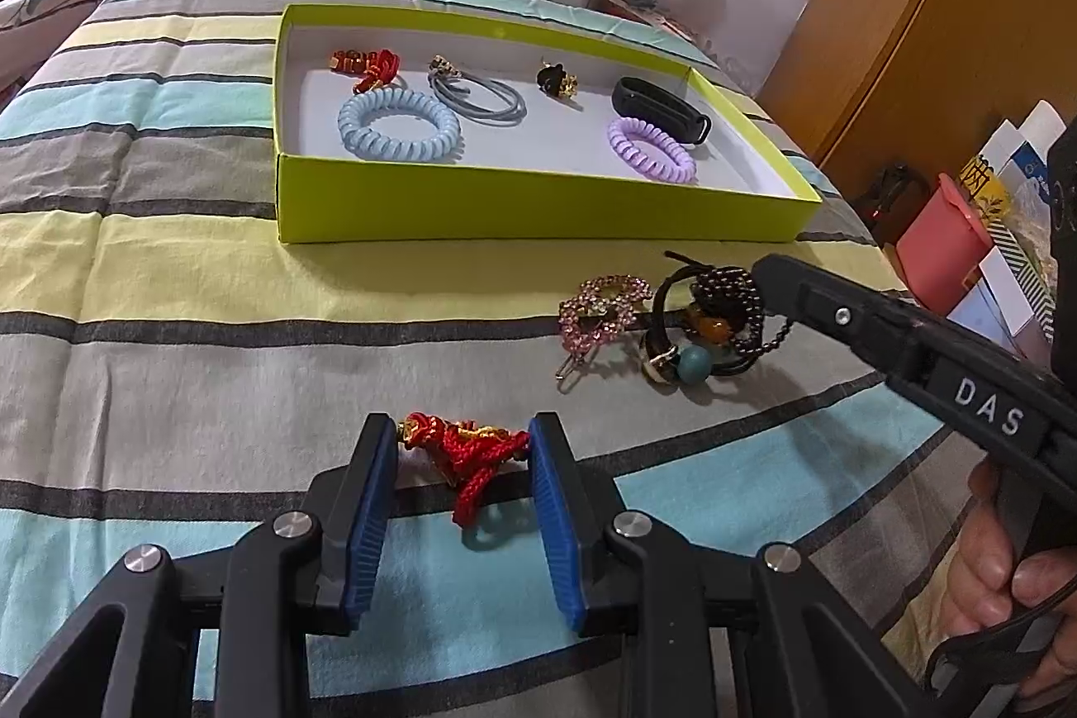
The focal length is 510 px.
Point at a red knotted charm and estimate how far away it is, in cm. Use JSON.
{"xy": [466, 446], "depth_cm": 11.9}
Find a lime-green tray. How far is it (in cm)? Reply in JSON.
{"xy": [538, 218], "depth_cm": 18.3}
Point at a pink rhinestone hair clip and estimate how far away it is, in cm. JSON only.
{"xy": [595, 307], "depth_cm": 17.5}
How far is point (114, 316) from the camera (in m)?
0.125
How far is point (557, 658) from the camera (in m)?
0.099
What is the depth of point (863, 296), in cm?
11.7
